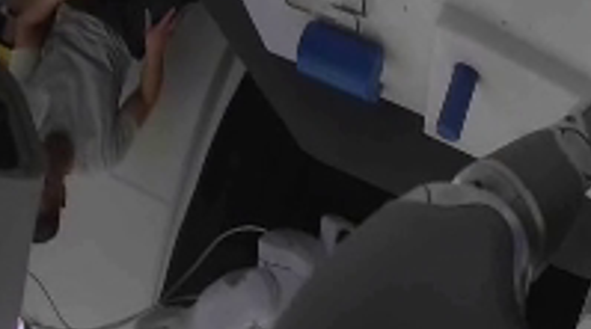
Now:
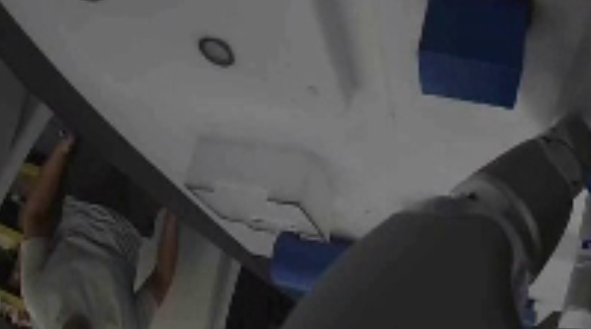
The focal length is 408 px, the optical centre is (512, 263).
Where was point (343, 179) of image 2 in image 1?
out of view
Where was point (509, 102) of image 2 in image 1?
out of view
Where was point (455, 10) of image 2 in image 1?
out of view
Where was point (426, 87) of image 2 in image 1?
out of view
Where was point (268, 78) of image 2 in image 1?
out of view
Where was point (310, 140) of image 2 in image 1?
out of view
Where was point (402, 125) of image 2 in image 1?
out of view
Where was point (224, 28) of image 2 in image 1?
out of view
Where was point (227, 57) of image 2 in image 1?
out of view
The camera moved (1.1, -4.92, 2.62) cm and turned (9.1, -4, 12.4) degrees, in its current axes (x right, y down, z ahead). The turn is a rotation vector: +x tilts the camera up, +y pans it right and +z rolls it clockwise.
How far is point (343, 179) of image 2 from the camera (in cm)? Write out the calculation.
In image 1: out of view, so can't triangulate
Depth by eye ~ 18.8 cm
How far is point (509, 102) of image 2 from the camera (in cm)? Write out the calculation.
In image 1: out of view, so can't triangulate
Depth by eye ~ 8.6 cm
